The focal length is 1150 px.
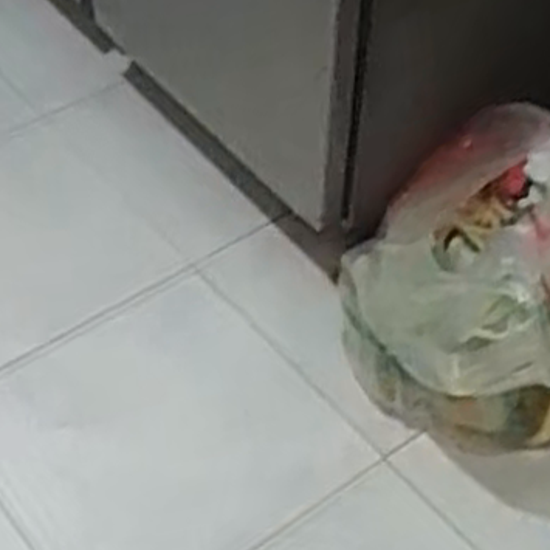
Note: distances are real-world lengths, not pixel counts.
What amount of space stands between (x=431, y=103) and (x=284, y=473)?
24.81 inches

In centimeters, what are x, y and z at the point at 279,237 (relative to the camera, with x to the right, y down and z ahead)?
(0.7, -5.3, 164.1)

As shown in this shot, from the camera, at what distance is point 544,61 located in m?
1.664

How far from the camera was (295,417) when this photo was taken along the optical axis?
1.439m

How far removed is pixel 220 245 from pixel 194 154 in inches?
7.71

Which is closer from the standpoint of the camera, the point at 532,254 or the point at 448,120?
the point at 532,254

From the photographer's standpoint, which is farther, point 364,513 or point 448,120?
point 448,120

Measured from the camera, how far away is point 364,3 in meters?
1.271

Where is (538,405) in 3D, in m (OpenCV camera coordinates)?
(0.315, 0.156, 1.382)

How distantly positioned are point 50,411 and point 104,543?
0.683 ft

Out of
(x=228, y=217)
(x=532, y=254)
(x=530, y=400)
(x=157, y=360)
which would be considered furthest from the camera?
(x=228, y=217)

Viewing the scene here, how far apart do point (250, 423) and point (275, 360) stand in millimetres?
110

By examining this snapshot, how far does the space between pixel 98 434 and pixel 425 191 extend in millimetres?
506

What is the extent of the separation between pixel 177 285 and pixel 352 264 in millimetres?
254

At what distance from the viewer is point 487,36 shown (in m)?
1.623

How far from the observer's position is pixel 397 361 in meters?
1.337

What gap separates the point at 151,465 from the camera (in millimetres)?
1387

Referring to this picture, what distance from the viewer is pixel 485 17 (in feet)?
5.253

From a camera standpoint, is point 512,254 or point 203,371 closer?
point 512,254

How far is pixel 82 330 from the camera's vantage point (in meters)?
1.511

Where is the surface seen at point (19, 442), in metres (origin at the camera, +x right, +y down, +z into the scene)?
(-0.312, 0.204, 1.408)

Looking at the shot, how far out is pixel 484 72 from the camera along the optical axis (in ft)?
5.480

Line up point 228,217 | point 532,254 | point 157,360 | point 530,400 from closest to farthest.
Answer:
point 532,254 < point 530,400 < point 157,360 < point 228,217
